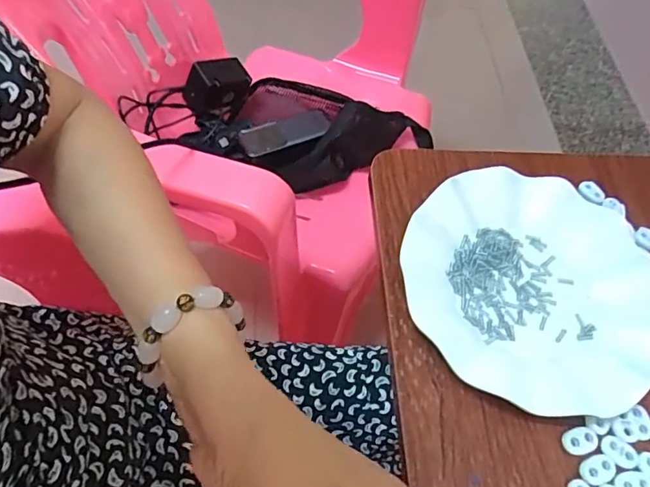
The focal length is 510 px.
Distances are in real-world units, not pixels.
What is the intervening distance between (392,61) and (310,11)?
43.9 centimetres

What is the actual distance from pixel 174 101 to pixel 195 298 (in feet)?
1.802

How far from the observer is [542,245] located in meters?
0.400

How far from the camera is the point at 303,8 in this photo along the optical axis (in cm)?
128.1

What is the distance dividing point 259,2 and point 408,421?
1.297 m

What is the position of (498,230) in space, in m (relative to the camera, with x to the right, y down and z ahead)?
(0.136, -0.010, 0.402)

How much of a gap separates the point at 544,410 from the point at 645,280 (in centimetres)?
13.9

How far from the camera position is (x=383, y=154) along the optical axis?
44.1cm

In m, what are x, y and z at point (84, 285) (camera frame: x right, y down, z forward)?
(-0.232, 0.041, 0.495)

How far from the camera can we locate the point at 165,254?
26.0 cm

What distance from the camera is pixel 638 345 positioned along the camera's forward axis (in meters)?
0.347

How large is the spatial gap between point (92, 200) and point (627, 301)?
36.2cm

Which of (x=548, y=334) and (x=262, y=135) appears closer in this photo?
(x=548, y=334)

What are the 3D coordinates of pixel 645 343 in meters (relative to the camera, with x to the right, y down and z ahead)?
(0.217, 0.068, 0.346)

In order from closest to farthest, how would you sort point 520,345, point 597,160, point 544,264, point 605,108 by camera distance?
point 520,345
point 544,264
point 597,160
point 605,108

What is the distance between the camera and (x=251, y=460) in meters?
0.191

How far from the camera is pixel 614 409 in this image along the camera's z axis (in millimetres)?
317

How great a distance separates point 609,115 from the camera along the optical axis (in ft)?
4.427

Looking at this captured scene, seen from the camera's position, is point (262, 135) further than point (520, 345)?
Yes

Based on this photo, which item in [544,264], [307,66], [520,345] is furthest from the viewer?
[307,66]

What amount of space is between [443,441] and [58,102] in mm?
318

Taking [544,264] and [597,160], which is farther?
[597,160]

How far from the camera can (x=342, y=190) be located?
27.65 inches
